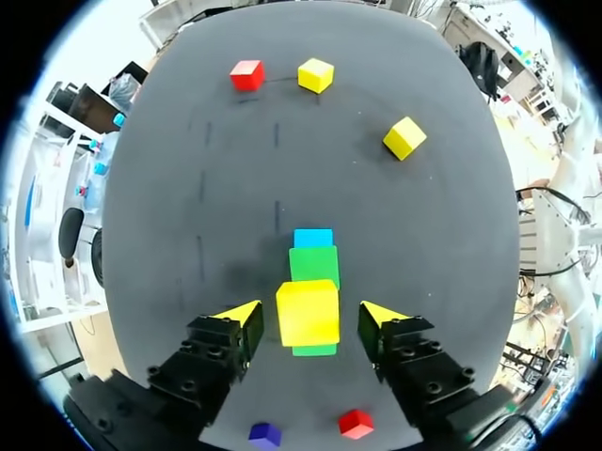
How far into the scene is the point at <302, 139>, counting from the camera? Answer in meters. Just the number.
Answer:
0.191
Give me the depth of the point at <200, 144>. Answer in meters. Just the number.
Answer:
0.190
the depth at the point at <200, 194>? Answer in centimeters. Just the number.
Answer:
18.5
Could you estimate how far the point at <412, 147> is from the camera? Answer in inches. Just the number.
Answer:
6.3
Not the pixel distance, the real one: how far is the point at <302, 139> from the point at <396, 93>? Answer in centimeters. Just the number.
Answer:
15.1
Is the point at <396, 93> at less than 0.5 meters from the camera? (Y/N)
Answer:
Y.
